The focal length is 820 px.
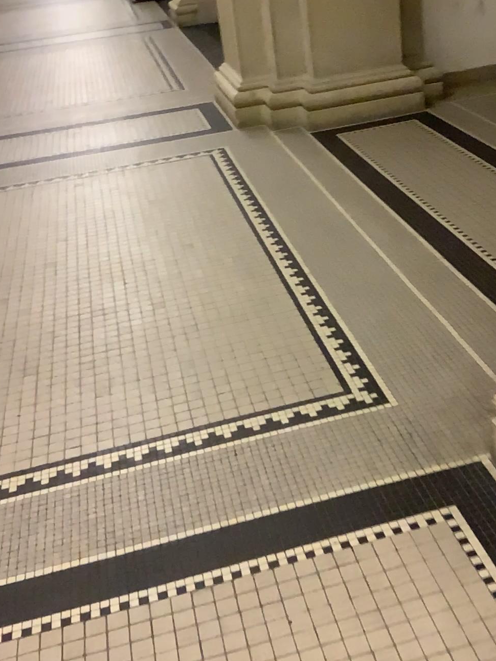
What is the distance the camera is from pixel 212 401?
2382mm

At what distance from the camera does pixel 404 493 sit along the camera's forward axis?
1.94 m

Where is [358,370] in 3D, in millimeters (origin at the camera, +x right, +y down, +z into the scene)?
(327, 116, 2417)

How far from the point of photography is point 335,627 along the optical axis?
1.64m

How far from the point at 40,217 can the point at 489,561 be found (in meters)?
2.89

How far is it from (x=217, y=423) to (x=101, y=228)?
5.63 ft

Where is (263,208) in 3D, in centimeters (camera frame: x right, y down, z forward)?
(7, -55, 366)

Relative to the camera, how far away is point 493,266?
112 inches

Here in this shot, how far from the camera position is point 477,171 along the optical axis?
12.2ft

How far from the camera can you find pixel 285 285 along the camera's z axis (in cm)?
297

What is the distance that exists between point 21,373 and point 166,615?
3.86ft

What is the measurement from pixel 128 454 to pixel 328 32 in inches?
125

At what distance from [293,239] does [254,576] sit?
179cm

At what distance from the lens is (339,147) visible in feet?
14.1

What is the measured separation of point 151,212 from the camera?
3.81m

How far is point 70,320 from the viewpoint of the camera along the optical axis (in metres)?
2.95

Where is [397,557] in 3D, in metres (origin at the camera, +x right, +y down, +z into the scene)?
(0.32, 0.48, 1.77)

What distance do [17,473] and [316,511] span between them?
32.2 inches
